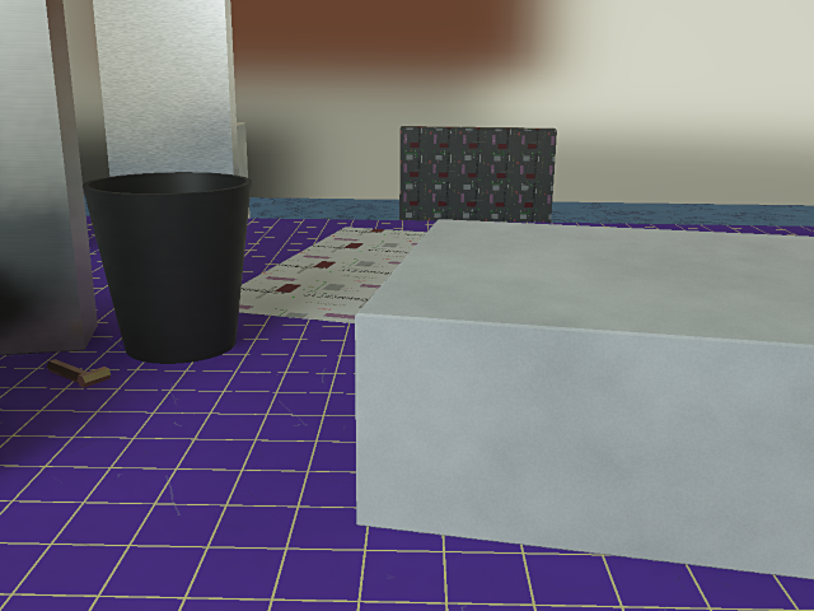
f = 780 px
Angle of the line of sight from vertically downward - 73°
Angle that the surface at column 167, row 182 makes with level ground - 82°
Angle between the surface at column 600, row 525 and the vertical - 0°
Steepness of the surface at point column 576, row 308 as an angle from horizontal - 0°
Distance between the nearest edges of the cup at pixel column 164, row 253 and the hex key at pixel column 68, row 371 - 2.5 centimeters
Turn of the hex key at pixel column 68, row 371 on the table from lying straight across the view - 36°
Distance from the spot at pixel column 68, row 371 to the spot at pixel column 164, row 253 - 7.7 centimeters
